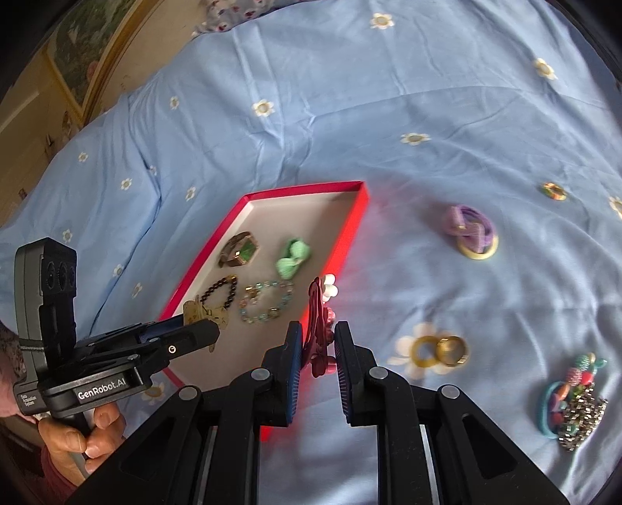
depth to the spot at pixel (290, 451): 135mm
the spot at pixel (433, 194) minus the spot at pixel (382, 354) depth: 55mm
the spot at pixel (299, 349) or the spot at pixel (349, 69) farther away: the spot at pixel (349, 69)
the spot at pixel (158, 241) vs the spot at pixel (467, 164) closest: the spot at pixel (467, 164)
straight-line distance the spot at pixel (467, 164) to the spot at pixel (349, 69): 307mm
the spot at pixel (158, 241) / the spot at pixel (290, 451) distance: 607mm
